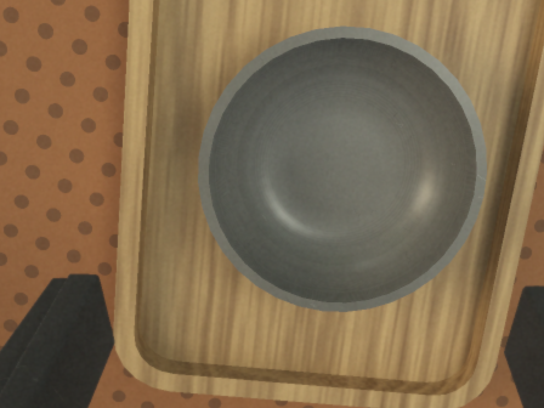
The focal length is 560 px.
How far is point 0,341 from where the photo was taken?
0.203m

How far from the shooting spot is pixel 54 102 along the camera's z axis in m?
0.183

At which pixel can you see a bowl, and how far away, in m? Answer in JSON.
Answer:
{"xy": [343, 169], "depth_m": 0.179}

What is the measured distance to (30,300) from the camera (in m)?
0.199

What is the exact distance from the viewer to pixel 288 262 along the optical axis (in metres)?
0.178

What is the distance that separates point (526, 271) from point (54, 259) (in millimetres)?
163

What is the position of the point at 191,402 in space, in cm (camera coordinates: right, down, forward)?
(-2.9, 7.2, 20.8)

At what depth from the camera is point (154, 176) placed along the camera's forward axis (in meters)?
0.185

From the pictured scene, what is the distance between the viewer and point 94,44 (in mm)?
179

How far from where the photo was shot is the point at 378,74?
0.167 metres

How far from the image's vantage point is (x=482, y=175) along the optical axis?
15.9 centimetres

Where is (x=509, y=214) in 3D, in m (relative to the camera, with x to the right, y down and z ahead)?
(0.077, 0.003, 0.177)
